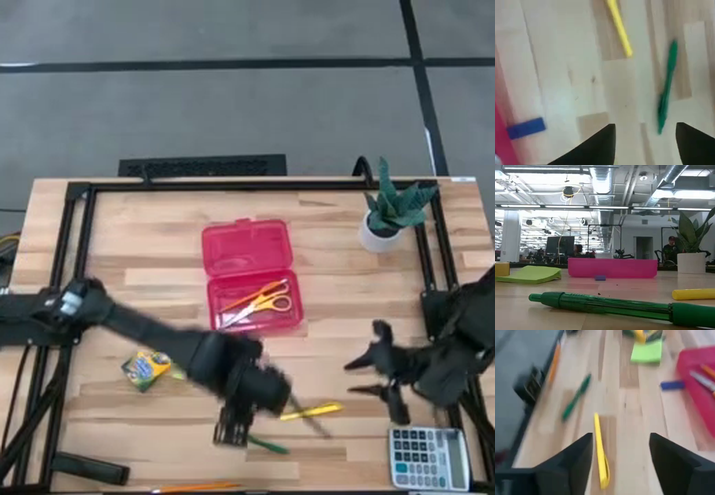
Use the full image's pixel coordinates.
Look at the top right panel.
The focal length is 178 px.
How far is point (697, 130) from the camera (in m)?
0.092
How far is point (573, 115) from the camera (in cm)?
25.6
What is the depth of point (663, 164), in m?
0.272
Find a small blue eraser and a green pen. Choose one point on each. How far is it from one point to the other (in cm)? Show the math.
Small blue eraser: at (525, 127), depth ≈ 24.9 cm
Green pen: at (667, 87), depth ≈ 25.7 cm
Difference across the image ≈ 20.9 cm
Depth difference = 25.7 − 24.9 = 0.8 cm
Total distance = √(difference across the image² + depth difference²) = √(20.9² + 0.8²) = 20.9 cm
